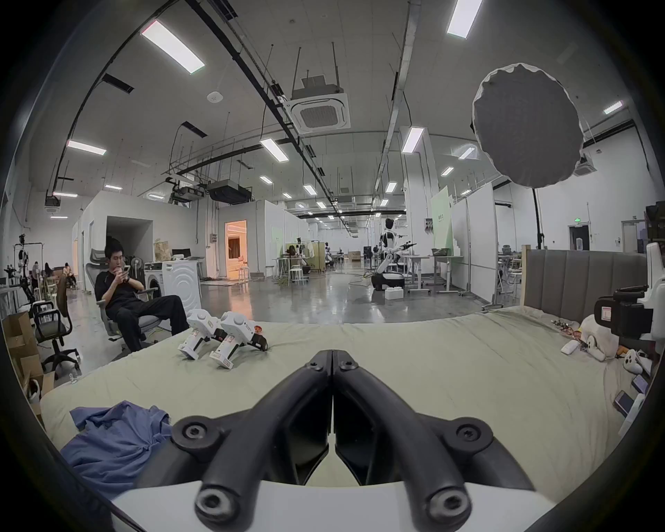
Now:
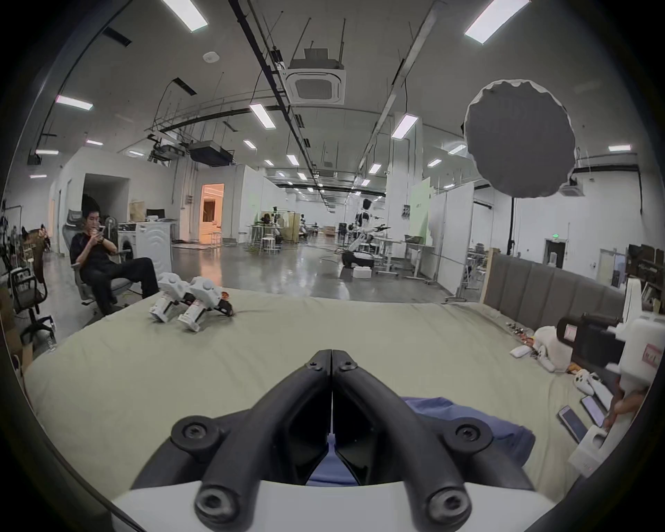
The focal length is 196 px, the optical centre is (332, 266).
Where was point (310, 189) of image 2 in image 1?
[330, 217]
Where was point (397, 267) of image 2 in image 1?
[428, 283]
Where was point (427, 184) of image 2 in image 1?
[445, 193]
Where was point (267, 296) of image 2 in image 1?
[302, 327]
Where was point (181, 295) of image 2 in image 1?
[212, 332]
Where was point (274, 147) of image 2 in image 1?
[290, 180]
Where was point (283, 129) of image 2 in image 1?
[296, 160]
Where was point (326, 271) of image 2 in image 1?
[356, 296]
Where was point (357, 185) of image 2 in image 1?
[376, 206]
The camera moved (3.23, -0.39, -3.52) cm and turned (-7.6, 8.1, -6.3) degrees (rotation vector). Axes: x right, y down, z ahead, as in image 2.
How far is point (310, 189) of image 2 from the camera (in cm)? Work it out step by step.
Match in image 1: (330, 217)
Lens distortion: small
Corrected for the turn = (330, 217) rotated by (7.6, -8.1, 6.3) degrees = (309, 186)
Parallax in y = 186 - 189 = -3 px, too small to triangulate
Estimated depth ≈ 712.3 cm
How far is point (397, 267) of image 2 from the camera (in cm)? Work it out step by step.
Match in image 1: (428, 283)
Lens distortion: too large to triangulate
Estimated depth ≈ 468.9 cm
